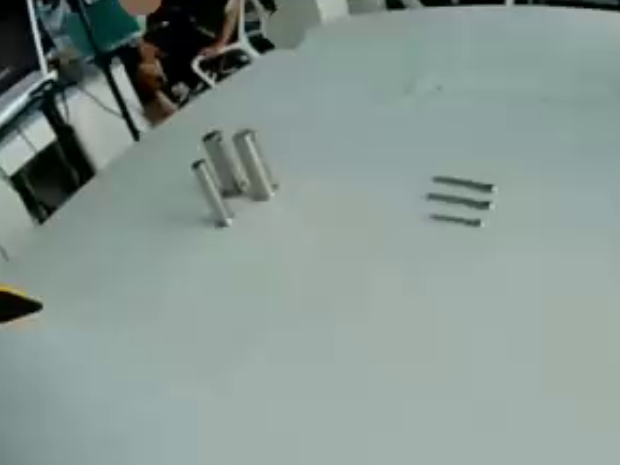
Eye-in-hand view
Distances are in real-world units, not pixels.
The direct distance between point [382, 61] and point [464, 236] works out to 18.7 in.
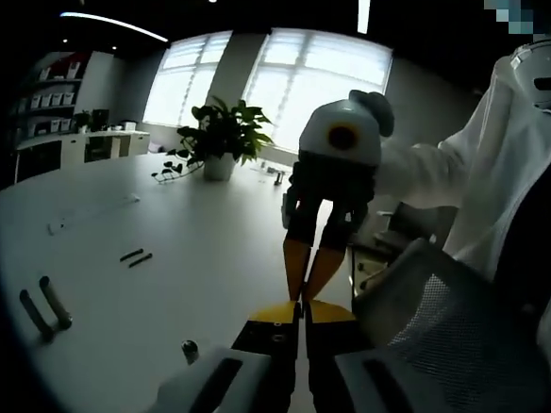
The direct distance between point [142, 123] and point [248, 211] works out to 162.2 in.
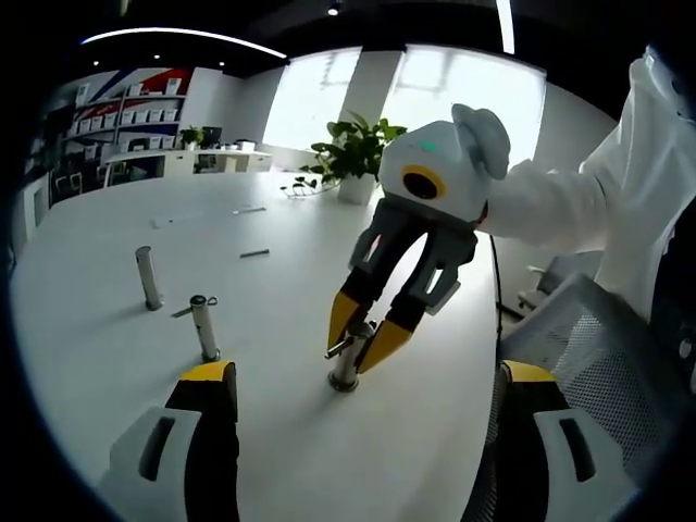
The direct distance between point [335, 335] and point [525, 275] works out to 97.8 in.
